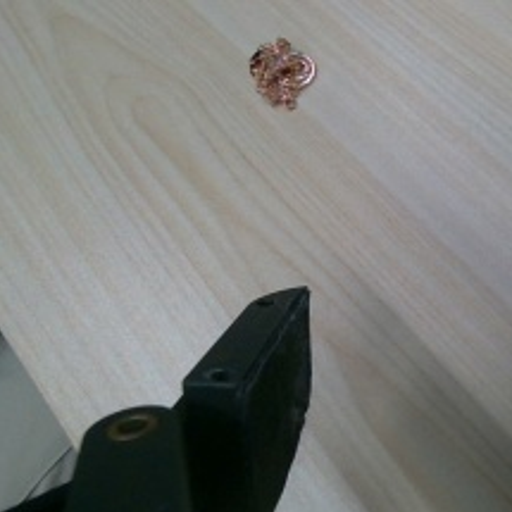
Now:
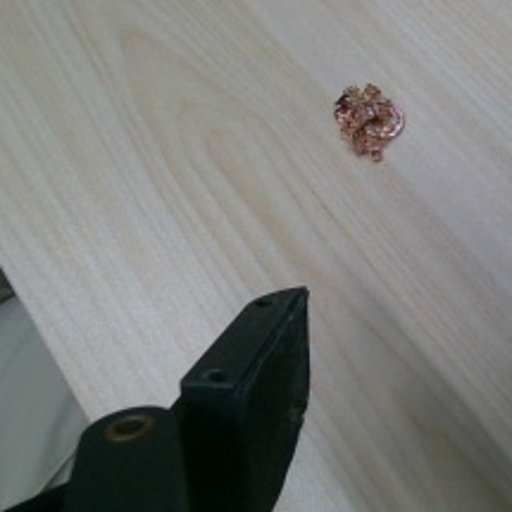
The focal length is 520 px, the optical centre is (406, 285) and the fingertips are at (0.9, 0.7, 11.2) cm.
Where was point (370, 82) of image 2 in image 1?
[280, 35]
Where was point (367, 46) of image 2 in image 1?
[281, 6]
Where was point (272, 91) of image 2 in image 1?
[192, 56]
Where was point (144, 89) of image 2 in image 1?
[73, 66]
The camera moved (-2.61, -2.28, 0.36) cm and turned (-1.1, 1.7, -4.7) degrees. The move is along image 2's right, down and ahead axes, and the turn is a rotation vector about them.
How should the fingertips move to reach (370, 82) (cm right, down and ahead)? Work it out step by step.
Match in image 1: (280, 35)
Lens distortion: small
Without the rotation = (280, 35) rotated by (1.1, -1.7, 4.7) degrees = (284, 10)
Disparity in x = 284 - 370 = -86 px
Pixels from centre = 284 - 406 = -122 px
Depth = (focal length · move right - pixels from centre · move ahead) / disparity = (520 · (-2.61) - (-122) · 0.36) / (-86) = (-1357.2 - (-43.92)) / (-86) = -1313.28 / (-86) = 15.3 cm
Right of the camera = (x - centre x) · depth / focal length = (370 - 406) · 15.3 / 520 = -1.1 cm
Down from the camera = (y - centre y) · depth / focal length = (82 - 285) · 15.3 / 520 = -6.0 cm
From the fingertips = (right, down, depth) - fingertips = (-1.1, -6.0, 15.3) - (0.9, 0.7, 11.2) = (-2.0, -6.7, 4.1) cm
Is that point where the fingertips would close? no
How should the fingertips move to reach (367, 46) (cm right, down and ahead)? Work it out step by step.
Match in image 1: (281, 6)
Lens distortion: small
Without the rotation = (281, 6) rotated by (1.1, -1.7, 4.7) degrees = (287, -19)
Disparity in x = 287 - 367 = -80 px
Pixels from centre = 287 - 406 = -119 px
Depth = (focal length · move right - pixels from centre · move ahead) / disparity = (520 · (-2.61) - (-119) · 0.36) / (-80) = (-1357.2 - (-42.84)) / (-80) = -1314.36 / (-80) = 16.4 cm
Right of the camera = (x - centre x) · depth / focal length = (367 - 406) · 16.4 / 520 = -1.2 cm
Down from the camera = (y - centre y) · depth / focal length = (46 - 285) · 16.4 / 520 = -7.5 cm
From the fingertips = (right, down, depth) - fingertips = (-1.2, -7.5, 16.4) - (0.9, 0.7, 11.2) = (-2.1, -8.2, 5.2) cm
Is that point where the fingertips would close? no
